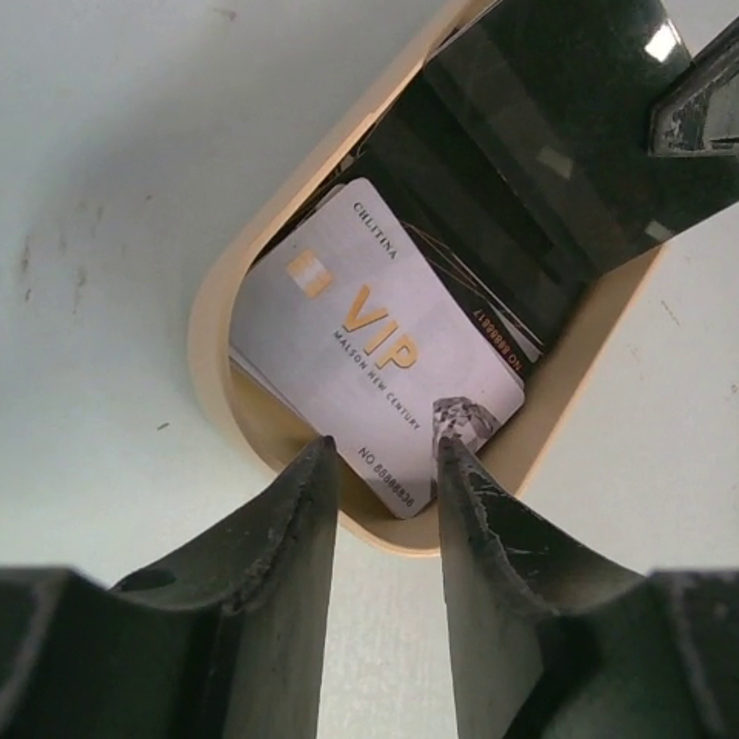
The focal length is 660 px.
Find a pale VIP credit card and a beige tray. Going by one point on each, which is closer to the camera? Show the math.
Pale VIP credit card: at (354, 337), depth ≈ 18.1 cm
Beige tray: at (237, 414), depth ≈ 15.0 cm
Depths: 15.0 < 18.1
Closer: beige tray
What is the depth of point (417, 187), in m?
0.18
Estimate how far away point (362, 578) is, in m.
0.21
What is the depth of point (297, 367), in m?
0.18
